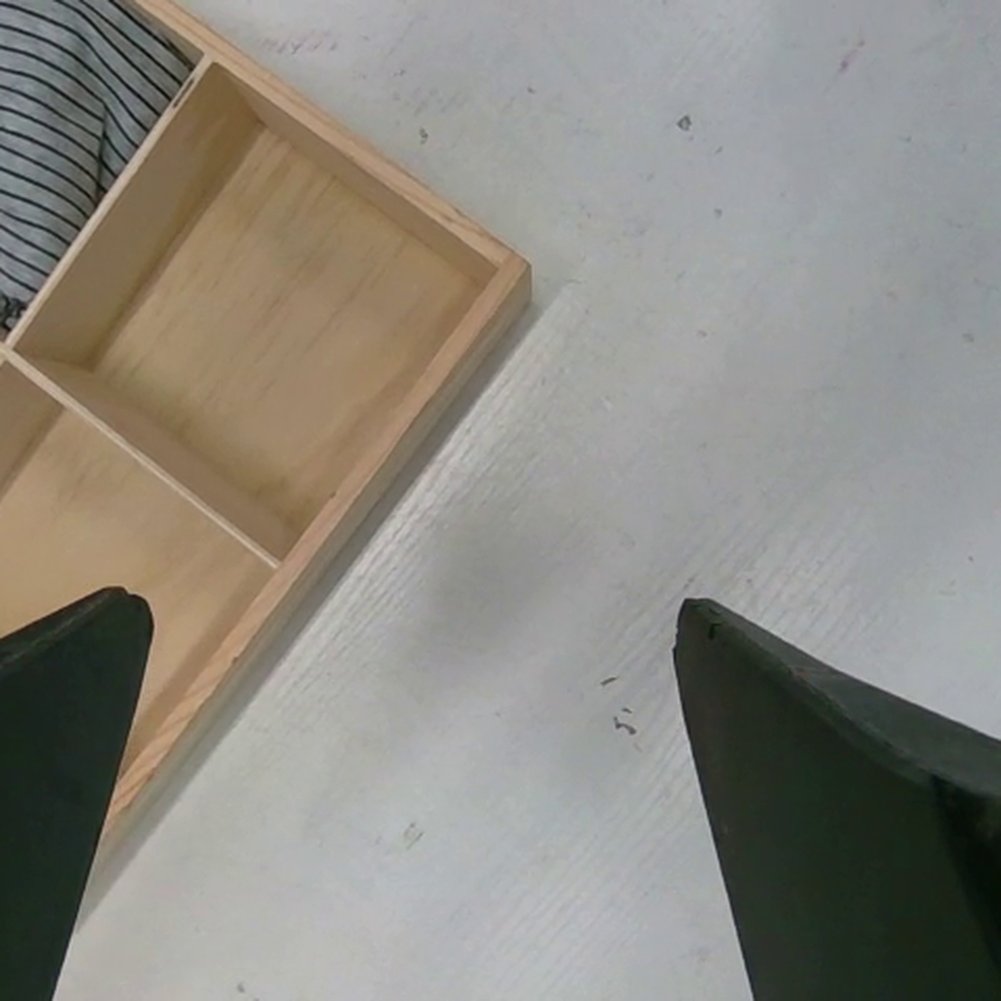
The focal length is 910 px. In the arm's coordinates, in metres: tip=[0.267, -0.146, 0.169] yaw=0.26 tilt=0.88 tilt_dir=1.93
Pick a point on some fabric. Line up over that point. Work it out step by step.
Fabric: pixel (46, 82)
Going straight down, the gripper lands at: (477, 555)
Offset right in the image ≈ -0.129 m
Offset up in the image ≈ 0.144 m
Image right, in the arm's axes = (cos(yaw), sin(yaw)) = (cos(0.26), sin(0.26)) = (0.966, 0.257)
Image up, in the arm's axes = (-sin(yaw), cos(yaw)) = (-0.257, 0.966)
Move = offset right × image right + offset up × image up = -0.129 × (0.966, 0.257) + 0.144 × (-0.257, 0.966) = (-0.162, 0.106) m
Goal = tip + move = (0.267, -0.146) + (-0.162, 0.106) = (0.105, -0.040) m
Length of the move = √((-0.162)² + 0.106²) = 0.194 m
Lined up before the move (within 0.02 m)? 0.194 ≥ 0.02, so no
